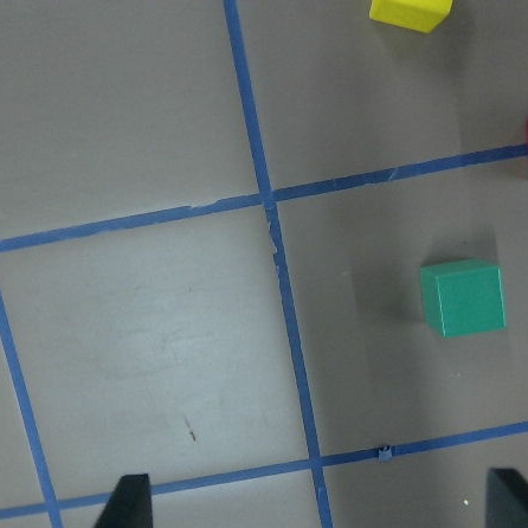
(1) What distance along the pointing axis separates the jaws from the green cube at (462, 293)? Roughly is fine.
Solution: Around 10 in forward.
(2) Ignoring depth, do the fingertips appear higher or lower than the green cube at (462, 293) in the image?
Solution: In the image, the fingertips appear lower than the green cube at (462, 293).
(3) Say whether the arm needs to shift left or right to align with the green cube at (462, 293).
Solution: Right.
